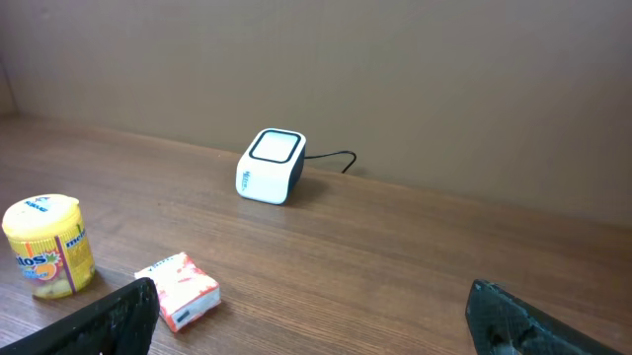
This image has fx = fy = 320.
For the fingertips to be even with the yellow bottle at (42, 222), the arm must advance 6.8 inches.
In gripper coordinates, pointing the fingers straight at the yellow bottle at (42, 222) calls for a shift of 9.8 inches left and 3.4 inches down.
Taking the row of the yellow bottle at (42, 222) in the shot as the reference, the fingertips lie below it.
